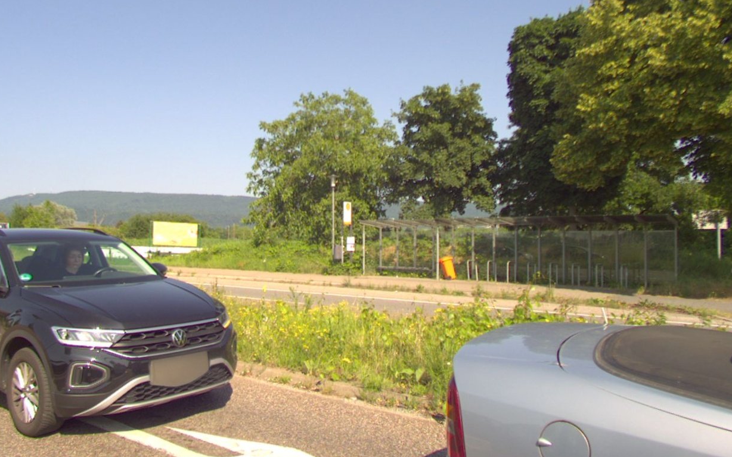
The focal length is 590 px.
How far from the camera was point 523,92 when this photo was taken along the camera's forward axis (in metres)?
31.1

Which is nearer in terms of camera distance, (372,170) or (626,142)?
(626,142)

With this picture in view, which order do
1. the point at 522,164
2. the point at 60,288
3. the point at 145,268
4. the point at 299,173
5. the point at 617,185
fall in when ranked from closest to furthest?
the point at 60,288 → the point at 145,268 → the point at 617,185 → the point at 299,173 → the point at 522,164

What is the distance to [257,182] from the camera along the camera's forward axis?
127 ft

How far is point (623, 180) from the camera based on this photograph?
30043 millimetres

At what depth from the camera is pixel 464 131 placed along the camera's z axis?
33.5 metres

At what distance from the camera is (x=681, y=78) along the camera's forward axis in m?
21.3

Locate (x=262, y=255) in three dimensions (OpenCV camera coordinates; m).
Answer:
(-5.70, 1.46, 32.30)

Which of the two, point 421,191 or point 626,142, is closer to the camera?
point 626,142

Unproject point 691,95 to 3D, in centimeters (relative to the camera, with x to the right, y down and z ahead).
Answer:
(901, -363, 1794)

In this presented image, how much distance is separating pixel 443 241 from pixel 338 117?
9.23 metres

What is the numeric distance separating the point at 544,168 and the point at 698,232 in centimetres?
1161

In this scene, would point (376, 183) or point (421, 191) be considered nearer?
point (421, 191)

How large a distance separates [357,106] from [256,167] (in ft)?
24.4

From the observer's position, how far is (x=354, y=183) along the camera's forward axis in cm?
3498

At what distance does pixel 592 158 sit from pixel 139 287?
773 inches

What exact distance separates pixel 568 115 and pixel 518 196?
12450mm

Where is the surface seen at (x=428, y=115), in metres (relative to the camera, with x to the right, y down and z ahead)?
(3.26, -5.91, 32.62)

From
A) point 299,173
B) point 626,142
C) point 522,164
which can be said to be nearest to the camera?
point 626,142

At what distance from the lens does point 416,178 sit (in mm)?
32558

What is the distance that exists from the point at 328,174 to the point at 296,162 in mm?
3443

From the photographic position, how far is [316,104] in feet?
109

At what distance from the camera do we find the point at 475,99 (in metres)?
33.8
